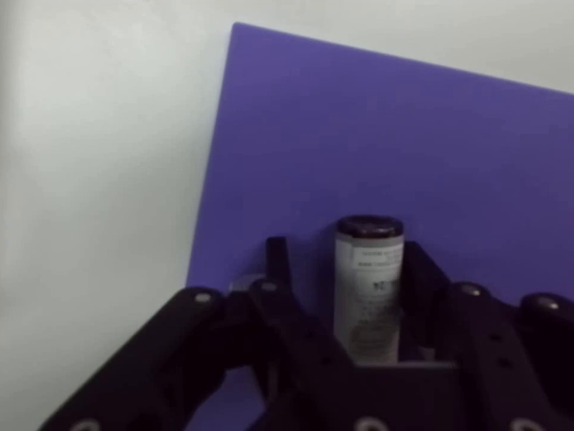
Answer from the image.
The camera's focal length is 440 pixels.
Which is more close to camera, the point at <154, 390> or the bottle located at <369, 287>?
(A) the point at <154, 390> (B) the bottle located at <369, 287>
(A)
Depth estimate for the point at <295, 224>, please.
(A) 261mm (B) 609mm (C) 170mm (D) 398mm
(C)
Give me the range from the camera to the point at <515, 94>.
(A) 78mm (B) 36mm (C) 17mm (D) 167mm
(D)
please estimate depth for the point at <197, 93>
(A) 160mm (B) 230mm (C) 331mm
(A)
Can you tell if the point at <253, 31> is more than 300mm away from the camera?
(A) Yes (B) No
(B)
